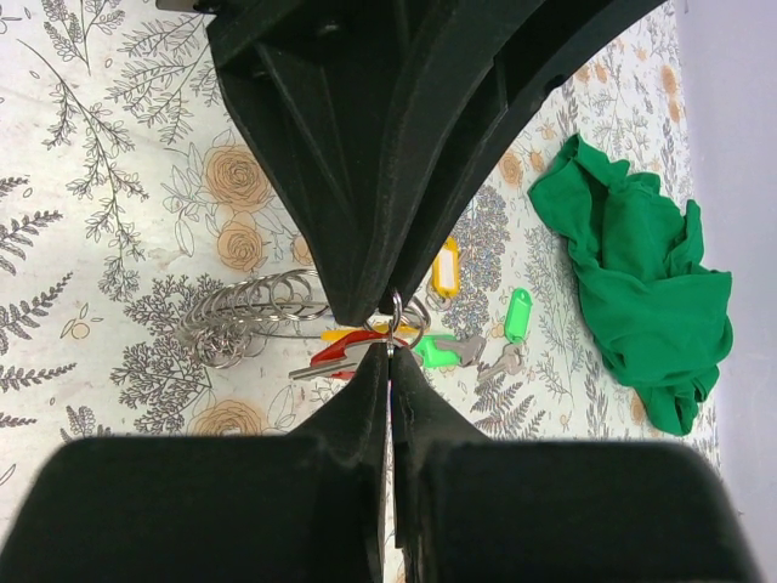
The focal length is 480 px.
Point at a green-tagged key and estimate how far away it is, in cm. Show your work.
Pixel: (516, 322)
Endpoints: (512, 343), (523, 289)
Size in the image = √((523 - 512)² + (343 - 289)²) = 55 px
Real size ≈ 4.8 cm
Distance from the camera = focal length · real size / size in the image = 480 · 4.8 / 55 = 41.9 cm
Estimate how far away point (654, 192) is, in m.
0.504
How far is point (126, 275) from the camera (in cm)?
23.6
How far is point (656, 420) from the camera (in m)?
0.479
